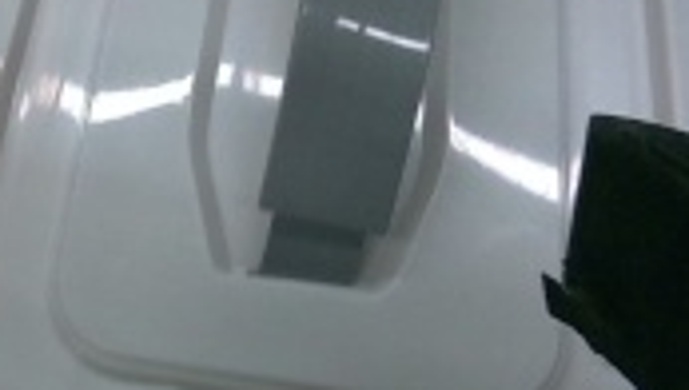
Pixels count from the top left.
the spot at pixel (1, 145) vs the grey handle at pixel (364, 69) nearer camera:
the grey handle at pixel (364, 69)
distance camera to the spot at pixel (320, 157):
162 mm
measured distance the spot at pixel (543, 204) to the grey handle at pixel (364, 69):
54 mm
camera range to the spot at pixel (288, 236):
173 mm
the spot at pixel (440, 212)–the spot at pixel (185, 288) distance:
55 mm
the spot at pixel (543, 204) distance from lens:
191 mm
